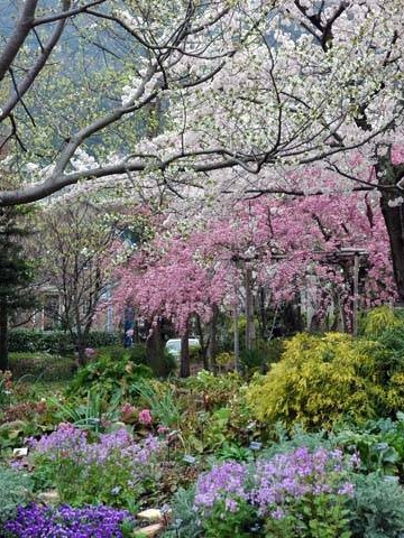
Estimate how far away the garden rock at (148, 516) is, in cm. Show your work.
Opposite edges: (136, 515), (163, 515)
Actual size ≈ 15.8 cm
Apparent size = 163 − 136 = 27 px
Focal length ≈ 830 px
Depth = focal length × actual size / apparent size = 830 × 15.8 / 27 = 485.7 cm
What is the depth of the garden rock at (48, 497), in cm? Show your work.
Opposite edges: (38, 497), (59, 496)
Actual size ≈ 13.8 cm
Apparent size = √((59 − 38)² + (497 − 496)²) = 21 px
Depth = focal length × actual size / apparent size = 830 × 13.8 / 21 = 545.4 cm
